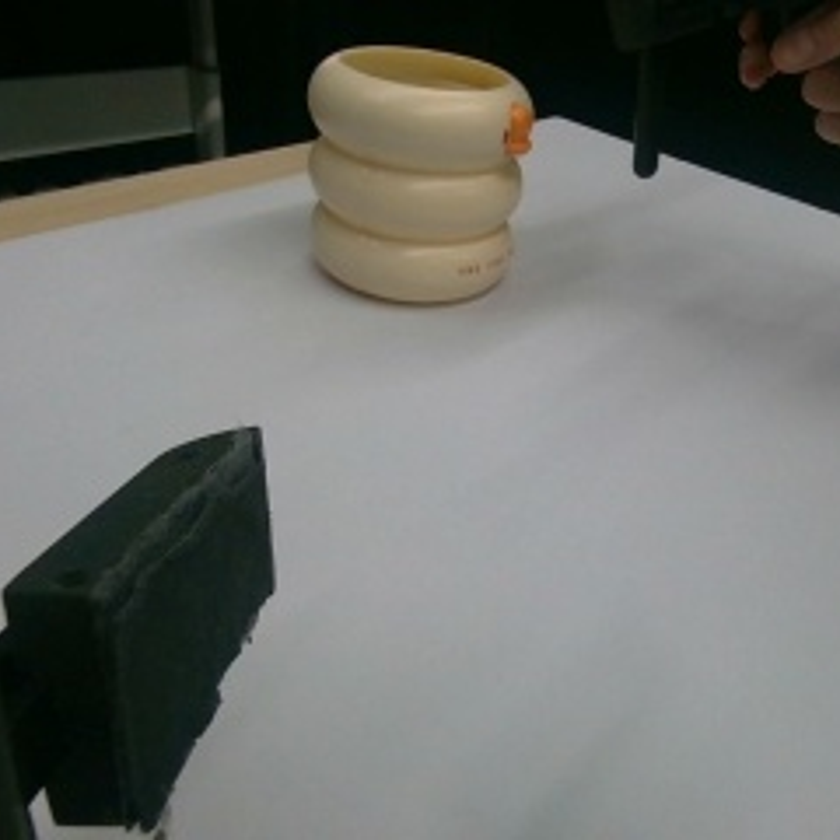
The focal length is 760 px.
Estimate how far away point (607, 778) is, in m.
0.193
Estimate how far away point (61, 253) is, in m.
0.360
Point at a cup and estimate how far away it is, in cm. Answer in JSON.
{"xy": [421, 113], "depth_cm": 31.4}
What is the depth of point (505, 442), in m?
0.296
